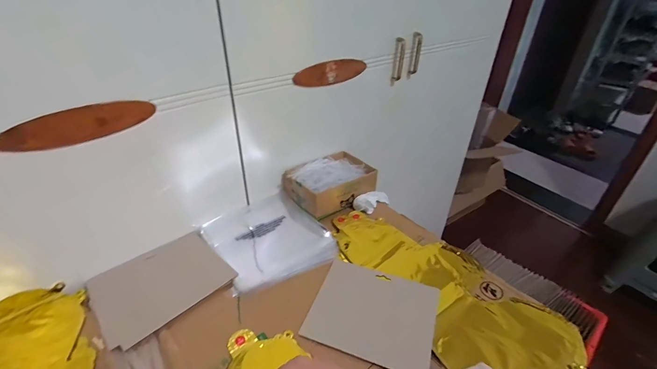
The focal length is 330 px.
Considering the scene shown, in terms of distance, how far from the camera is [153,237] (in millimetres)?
658

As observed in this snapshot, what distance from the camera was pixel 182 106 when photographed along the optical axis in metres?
0.610

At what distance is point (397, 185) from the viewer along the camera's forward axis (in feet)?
4.558

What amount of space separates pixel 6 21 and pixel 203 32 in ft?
1.007

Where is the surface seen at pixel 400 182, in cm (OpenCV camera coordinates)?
(30.1, -0.9, 137.3)

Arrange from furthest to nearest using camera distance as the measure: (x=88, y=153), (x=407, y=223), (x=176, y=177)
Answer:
1. (x=407, y=223)
2. (x=176, y=177)
3. (x=88, y=153)

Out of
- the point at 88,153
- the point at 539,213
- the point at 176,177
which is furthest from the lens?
the point at 539,213

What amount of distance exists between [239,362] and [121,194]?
383 mm

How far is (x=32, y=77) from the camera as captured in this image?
55.7 centimetres

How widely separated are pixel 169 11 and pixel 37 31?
0.712ft

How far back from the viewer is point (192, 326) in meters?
0.519

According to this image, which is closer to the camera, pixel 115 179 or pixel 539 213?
pixel 115 179

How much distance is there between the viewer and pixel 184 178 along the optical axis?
663 millimetres

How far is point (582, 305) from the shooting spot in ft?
2.922

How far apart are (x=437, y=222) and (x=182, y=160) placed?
3.924 feet

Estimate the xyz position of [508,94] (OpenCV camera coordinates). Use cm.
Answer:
(134.9, -67.3, 246.2)

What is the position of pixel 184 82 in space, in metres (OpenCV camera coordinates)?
(-0.266, -0.189, 0.609)

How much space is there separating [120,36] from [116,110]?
0.664 ft

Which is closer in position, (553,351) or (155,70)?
(553,351)

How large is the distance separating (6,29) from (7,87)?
96 millimetres

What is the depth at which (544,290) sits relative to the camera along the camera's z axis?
932 millimetres

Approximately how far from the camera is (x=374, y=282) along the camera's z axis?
23.59 inches

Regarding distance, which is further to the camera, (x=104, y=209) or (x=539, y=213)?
(x=539, y=213)
